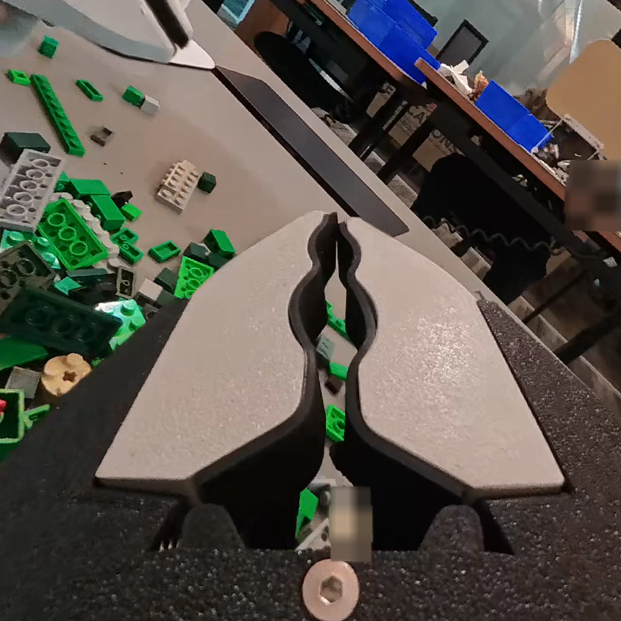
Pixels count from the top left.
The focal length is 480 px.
Operator: checking depth order, pixel (100, 494) or pixel (551, 11) nearer the camera?
Robot: pixel (100, 494)
Operator: What's the camera's distance to pixel (407, 192)?
Robot: 12.4 ft
Operator: i need the depth for pixel (232, 205)
Robot: 1.0 ft
Operator: what is distance of pixel (137, 96) to the camera
Robot: 1.0 ft
